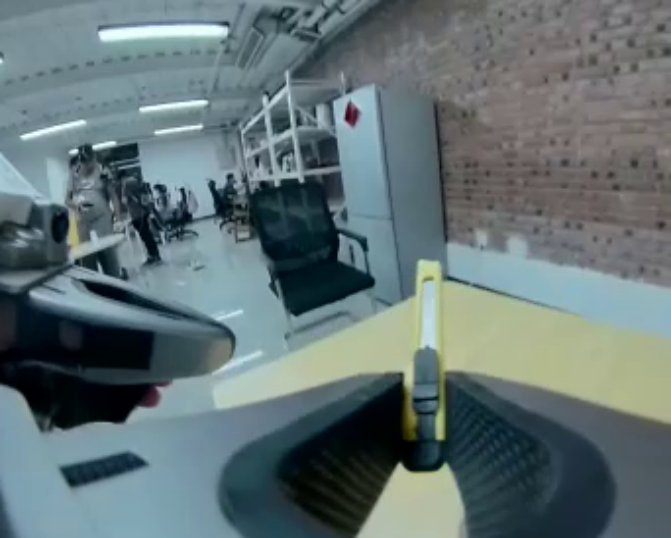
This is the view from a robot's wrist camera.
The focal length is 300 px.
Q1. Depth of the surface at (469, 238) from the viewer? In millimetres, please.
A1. 1936 millimetres

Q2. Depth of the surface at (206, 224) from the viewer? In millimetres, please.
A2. 5850 millimetres

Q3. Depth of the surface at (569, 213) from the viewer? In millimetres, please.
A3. 1219 millimetres

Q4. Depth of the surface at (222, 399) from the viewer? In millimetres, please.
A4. 477 millimetres

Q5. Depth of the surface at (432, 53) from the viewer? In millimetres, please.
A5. 1660 millimetres

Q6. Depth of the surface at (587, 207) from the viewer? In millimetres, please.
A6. 1115 millimetres

